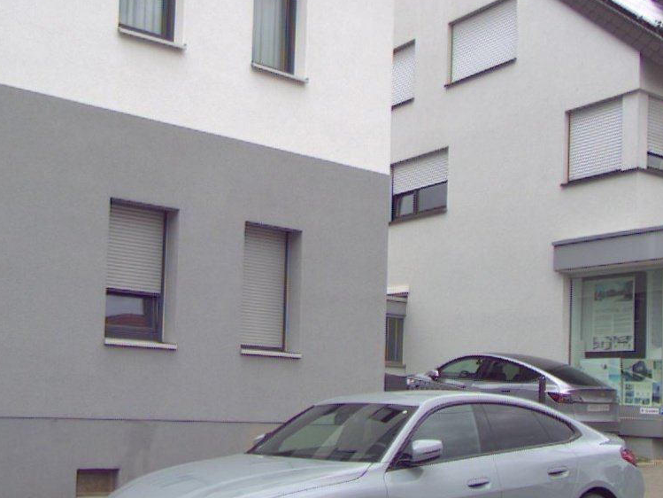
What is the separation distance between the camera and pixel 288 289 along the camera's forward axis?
1080 cm

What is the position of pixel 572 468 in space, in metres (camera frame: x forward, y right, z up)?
(6.87, 1.80, -1.61)

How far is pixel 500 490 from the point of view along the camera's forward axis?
20.7 feet

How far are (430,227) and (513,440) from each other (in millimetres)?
14318

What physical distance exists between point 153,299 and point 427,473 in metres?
4.75

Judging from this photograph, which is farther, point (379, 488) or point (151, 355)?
point (151, 355)

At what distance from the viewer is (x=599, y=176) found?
1756 centimetres

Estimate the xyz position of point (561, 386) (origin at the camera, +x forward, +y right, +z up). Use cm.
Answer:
(1533, 378, -226)

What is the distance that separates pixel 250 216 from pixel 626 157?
9.28 metres

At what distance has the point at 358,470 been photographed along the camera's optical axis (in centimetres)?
555

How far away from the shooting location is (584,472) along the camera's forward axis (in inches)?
274

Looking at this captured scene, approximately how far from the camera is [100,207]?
9.06m

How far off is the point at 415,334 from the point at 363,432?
13390 mm

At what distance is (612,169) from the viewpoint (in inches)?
682

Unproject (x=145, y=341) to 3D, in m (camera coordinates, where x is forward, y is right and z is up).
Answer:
(9.30, -2.03, -0.95)

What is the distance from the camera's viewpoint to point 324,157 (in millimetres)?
11251

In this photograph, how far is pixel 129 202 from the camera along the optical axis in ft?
31.6

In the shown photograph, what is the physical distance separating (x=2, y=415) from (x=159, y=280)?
2.40 meters

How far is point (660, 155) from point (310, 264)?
32.1 ft
